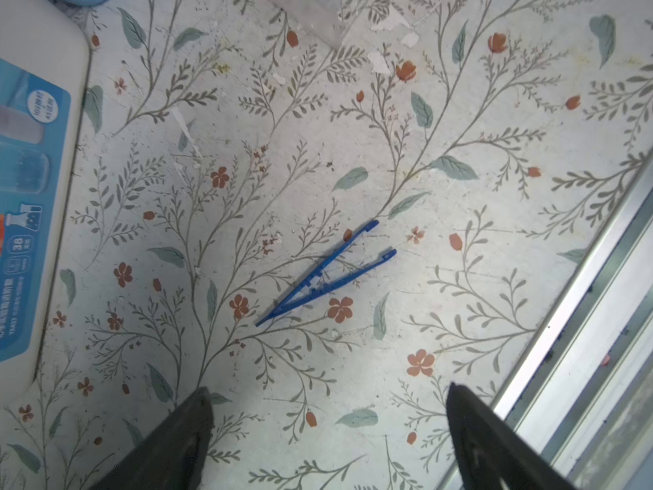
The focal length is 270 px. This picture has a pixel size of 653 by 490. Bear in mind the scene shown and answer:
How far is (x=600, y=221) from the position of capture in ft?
0.547

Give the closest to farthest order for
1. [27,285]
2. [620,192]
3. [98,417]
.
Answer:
[620,192] < [27,285] < [98,417]

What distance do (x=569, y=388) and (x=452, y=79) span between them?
20.1 cm

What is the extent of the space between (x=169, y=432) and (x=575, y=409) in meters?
0.234

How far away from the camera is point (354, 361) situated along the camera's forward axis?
0.192 m

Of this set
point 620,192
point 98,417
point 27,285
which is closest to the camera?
point 620,192

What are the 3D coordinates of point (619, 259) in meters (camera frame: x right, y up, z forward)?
(0.181, -0.008, 0.167)

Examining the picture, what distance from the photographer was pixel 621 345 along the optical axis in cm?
17.0

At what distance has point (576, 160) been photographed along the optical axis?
6.57 inches

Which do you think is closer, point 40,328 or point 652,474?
point 652,474

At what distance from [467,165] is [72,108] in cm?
27.9

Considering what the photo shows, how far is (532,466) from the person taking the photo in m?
0.061

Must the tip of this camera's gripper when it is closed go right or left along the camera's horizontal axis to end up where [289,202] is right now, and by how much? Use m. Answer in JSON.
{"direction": "left", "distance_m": 0.026}

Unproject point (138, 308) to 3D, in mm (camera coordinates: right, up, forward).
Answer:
(-145, -46, 214)

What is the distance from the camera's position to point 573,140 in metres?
0.167

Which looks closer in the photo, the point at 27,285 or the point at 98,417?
the point at 27,285

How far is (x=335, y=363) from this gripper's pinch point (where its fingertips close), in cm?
10.4

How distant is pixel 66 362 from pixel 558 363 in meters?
0.365

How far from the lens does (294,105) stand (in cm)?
19.0

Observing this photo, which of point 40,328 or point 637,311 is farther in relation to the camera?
point 40,328

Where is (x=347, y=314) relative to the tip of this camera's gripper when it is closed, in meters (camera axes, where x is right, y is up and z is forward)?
(0.014, 0.006, 0.097)

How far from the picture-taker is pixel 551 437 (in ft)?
0.584

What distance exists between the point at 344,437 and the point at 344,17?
269 mm

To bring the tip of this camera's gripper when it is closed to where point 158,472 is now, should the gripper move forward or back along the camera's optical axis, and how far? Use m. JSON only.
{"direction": "back", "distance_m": 0.028}

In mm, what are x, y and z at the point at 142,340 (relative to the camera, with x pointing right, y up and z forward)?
(-143, -69, 215)

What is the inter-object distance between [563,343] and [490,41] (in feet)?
0.608

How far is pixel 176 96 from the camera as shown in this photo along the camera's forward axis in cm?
20.2
